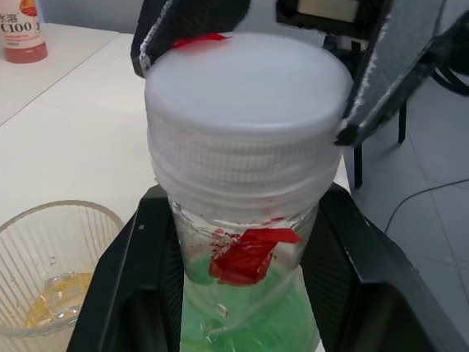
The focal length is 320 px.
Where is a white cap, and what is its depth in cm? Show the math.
Location: (256, 158)
Edge pixels: (147, 111), (333, 141)
Apparent size = √((333 - 147)² + (141 - 111)²) = 188 px
Physical size ≈ 3.2 cm
Depth = focal length · physical size / apparent size = 320 · 3.2 / 188 = 5.4 cm
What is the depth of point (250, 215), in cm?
5.7
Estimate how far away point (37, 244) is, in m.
0.177
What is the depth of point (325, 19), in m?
0.108
